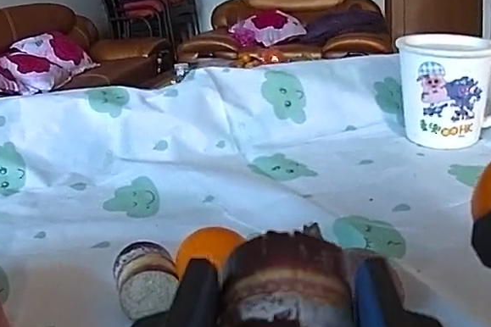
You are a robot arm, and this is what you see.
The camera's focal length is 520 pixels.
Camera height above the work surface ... 16 cm.
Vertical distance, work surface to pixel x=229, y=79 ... 5 cm.
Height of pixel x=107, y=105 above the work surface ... 5 cm.
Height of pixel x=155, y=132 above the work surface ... 2 cm.
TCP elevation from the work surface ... 9 cm.
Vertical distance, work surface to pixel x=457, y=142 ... 0 cm.
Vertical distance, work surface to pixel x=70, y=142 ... 2 cm.
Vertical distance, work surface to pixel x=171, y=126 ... 2 cm.
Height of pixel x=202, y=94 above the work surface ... 4 cm.
